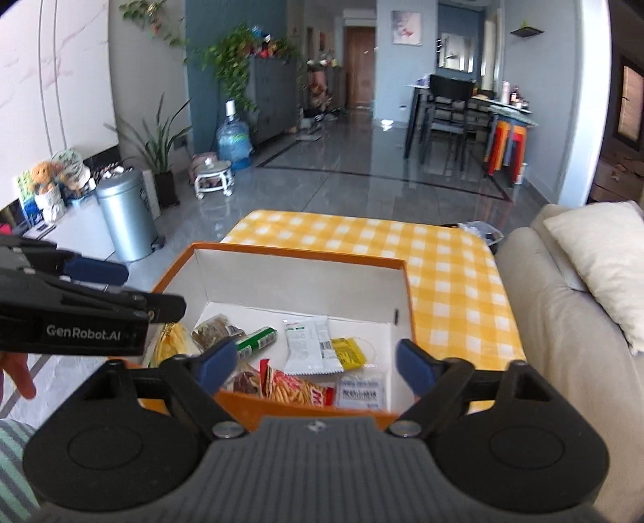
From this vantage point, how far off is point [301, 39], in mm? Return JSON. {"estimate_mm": 3588}
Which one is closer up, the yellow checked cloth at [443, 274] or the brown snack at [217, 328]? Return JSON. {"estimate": "brown snack"}
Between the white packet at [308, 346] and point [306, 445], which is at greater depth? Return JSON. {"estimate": "white packet at [308, 346]"}
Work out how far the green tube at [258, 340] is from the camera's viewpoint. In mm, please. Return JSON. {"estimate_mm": 373}
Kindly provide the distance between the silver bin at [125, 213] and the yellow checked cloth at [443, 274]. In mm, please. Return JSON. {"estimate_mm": 1284}
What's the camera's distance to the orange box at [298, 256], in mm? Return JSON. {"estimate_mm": 384}
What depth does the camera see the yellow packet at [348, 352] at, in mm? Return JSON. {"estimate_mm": 358}
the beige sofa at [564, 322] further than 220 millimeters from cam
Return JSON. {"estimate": true}
